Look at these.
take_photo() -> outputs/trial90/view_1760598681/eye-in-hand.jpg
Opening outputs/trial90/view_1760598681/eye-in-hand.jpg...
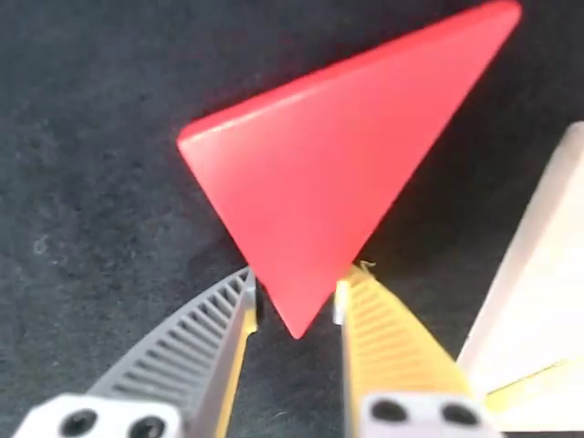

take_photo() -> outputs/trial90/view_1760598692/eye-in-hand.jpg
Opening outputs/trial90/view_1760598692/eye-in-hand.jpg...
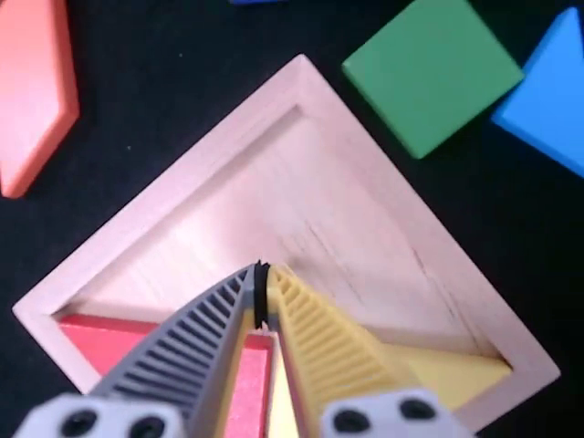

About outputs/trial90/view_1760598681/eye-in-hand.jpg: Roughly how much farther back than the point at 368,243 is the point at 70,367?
Approx. 30 mm
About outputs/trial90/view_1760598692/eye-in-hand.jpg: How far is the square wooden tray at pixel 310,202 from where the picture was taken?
Approx. 133 mm
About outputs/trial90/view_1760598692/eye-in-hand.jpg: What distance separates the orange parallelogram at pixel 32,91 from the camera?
Approx. 132 mm
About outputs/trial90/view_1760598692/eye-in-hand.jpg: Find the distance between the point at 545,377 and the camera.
Approx. 137 mm
